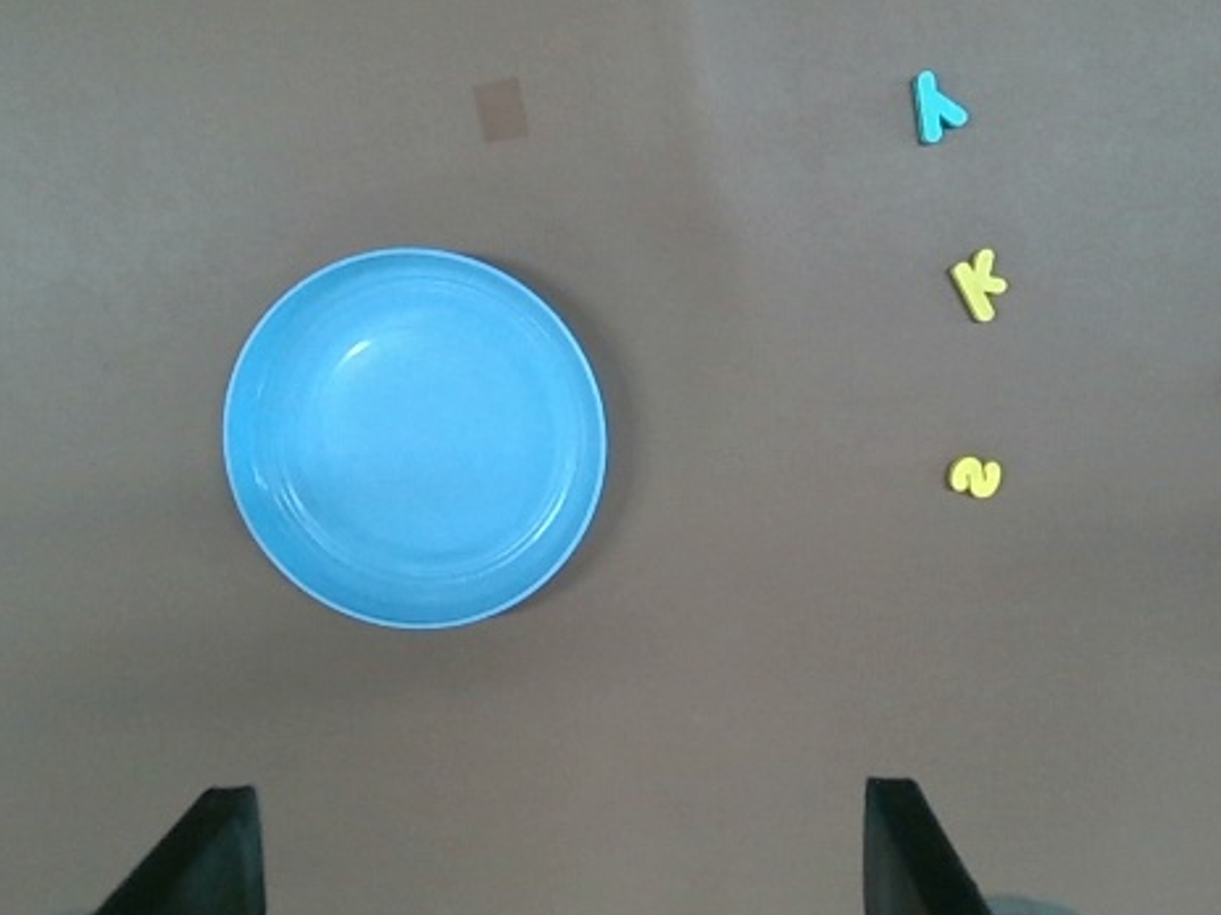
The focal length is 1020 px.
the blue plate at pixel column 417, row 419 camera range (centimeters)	54
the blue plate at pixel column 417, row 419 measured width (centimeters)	19
